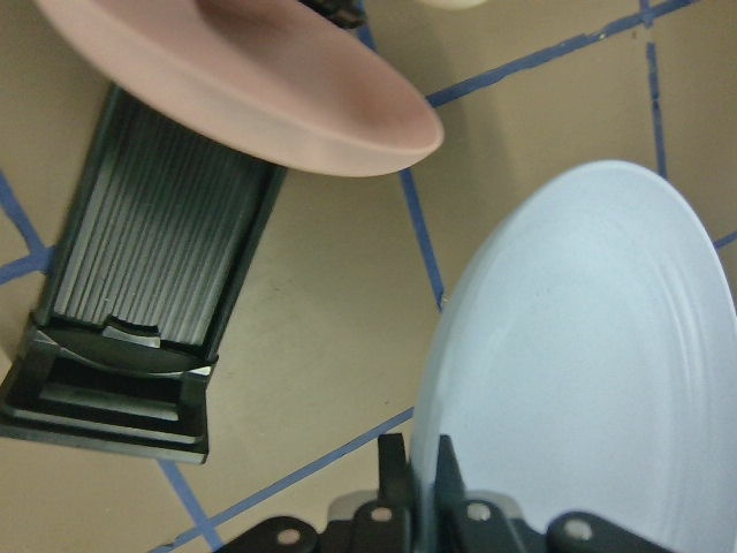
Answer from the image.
1. I wonder if the surface at <547, 65> is further away from the camera than the surface at <661, 278>. Return a boolean.
true
2. The surface at <527, 143> or the surface at <578, 376>: which one is nearer the camera?
the surface at <578, 376>
3. depth from camera for the surface at <648, 212>
about 19.9 cm
4. For my depth test, please say which of the surface at <613, 277> and the surface at <35, 211> is the farther object.
the surface at <35, 211>
5. Let me check the distance from the surface at <578, 376> to the surface at <547, 65>.
about 29.7 cm
